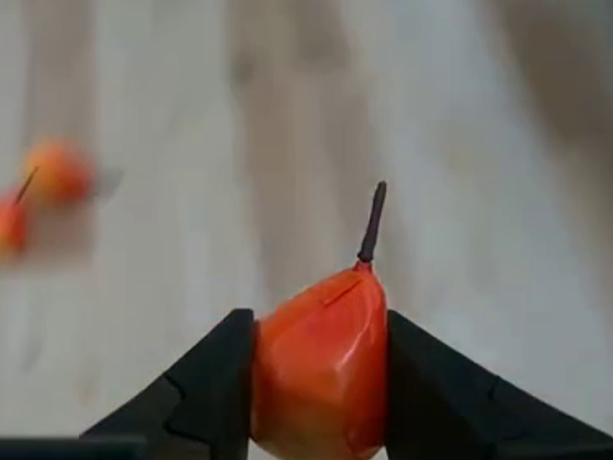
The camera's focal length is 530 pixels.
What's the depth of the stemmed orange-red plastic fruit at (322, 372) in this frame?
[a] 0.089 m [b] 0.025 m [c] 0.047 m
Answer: [a]
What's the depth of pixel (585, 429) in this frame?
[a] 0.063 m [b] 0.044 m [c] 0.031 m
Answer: [a]
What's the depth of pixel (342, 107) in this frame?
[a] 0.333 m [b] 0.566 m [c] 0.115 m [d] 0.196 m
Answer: [a]
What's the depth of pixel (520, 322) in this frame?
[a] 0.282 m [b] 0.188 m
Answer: [a]
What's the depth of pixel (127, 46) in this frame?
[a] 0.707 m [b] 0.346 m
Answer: [b]
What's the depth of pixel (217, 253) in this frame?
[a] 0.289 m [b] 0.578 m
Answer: [a]
